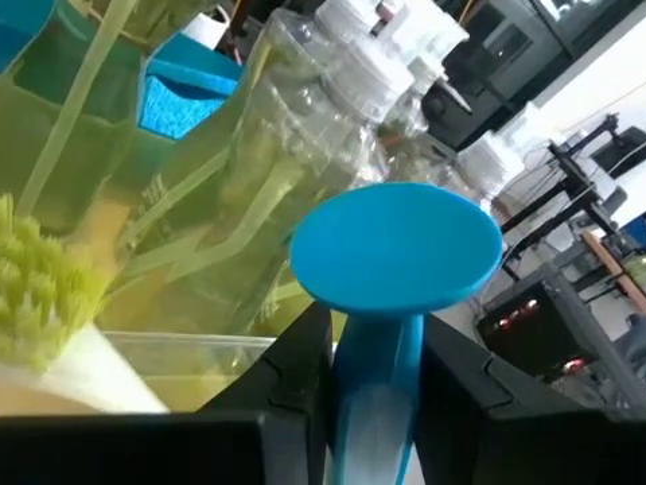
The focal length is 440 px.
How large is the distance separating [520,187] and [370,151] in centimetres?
407.6

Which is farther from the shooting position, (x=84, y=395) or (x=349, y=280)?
(x=84, y=395)

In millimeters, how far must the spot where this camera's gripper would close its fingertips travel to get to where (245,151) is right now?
89

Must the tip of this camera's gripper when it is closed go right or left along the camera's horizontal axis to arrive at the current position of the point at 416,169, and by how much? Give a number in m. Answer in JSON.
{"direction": "right", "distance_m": 0.035}

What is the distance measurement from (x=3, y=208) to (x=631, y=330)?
3.06m

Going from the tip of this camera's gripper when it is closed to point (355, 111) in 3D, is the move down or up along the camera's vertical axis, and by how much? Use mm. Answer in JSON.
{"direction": "up", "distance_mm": 65}

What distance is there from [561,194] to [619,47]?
172.8 centimetres

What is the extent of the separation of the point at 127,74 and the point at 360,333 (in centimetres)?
19.8

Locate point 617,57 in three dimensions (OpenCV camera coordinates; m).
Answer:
(2.761, -1.737, 4.016)

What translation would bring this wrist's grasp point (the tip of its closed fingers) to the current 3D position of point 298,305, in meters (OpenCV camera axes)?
(-0.025, 0.015, 0.121)

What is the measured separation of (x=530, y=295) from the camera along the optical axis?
2581mm

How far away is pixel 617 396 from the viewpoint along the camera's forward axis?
7.622 feet

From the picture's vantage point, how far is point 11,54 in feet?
1.18

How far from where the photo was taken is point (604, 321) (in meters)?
2.75

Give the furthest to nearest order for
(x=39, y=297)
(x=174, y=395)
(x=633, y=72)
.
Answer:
(x=633, y=72)
(x=174, y=395)
(x=39, y=297)

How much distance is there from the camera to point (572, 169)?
10.270 feet

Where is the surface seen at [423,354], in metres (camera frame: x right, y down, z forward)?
(0.018, 0.021, 0.080)

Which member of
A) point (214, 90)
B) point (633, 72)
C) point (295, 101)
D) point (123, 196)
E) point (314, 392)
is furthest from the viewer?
point (633, 72)

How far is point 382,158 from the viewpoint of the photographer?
172 millimetres

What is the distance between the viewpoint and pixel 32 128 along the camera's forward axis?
8.69 inches

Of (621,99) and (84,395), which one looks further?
(621,99)

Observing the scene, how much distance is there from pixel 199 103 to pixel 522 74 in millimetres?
4721

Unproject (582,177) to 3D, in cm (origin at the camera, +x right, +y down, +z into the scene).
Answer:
(185.5, -46.7, 307.9)

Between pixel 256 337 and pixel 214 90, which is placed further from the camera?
pixel 214 90

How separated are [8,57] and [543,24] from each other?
184.10 inches

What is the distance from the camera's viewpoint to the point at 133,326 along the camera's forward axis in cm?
23.4

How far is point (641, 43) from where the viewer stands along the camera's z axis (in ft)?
12.90
